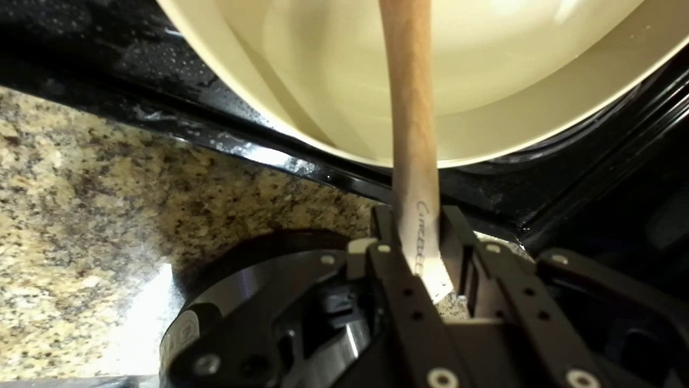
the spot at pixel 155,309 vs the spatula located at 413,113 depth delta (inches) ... 10.1
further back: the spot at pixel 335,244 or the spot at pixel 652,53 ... spot at pixel 335,244
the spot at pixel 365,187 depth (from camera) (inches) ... 11.5
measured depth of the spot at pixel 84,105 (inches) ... 7.3
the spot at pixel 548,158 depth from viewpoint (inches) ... 13.8
